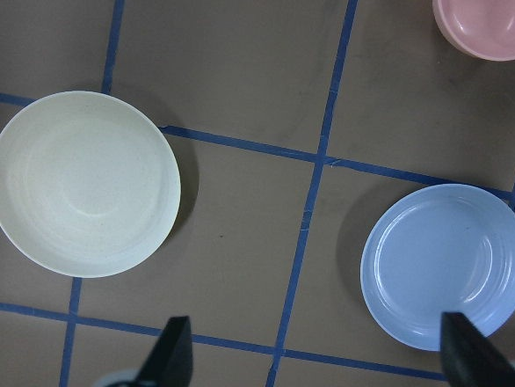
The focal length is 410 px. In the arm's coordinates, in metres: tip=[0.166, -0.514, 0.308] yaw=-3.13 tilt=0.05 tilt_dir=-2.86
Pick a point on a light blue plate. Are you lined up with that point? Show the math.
Light blue plate: pixel (448, 250)
Going straight down, the gripper lands at: (282, 204)
Offset right in the image ≈ 0.199 m
Offset up in the image ≈ -0.060 m
Image right, in the arm's axes = (cos(yaw), sin(yaw)) = (cos(-3.13), sin(-3.13)) = (-1.000, -0.012)
Image up, in the arm's axes = (-sin(yaw), cos(yaw)) = (0.012, -1.000)
Move = offset right × image right + offset up × image up = 0.199 × (-1.000, -0.012) + (-0.060) × (0.012, -1.000) = (-0.200, 0.058) m
New position = tip + move = (0.166, -0.514) + (-0.200, 0.058) = (-0.034, -0.456) m
Distance to move = √((-0.200)² + 0.058²) = 0.208 m
Lined up (within 0.02 m)? 0.208 ≥ 0.02, so no
